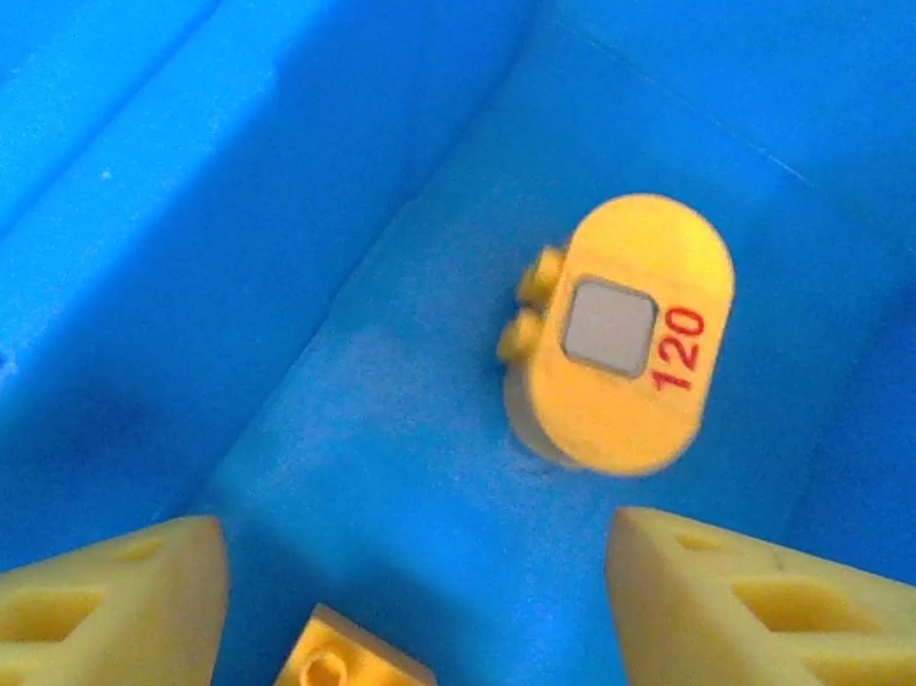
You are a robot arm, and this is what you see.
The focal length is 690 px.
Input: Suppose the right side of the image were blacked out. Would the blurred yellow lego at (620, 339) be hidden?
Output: Yes.
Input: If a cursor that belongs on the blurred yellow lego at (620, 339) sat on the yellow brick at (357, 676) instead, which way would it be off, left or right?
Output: Left.
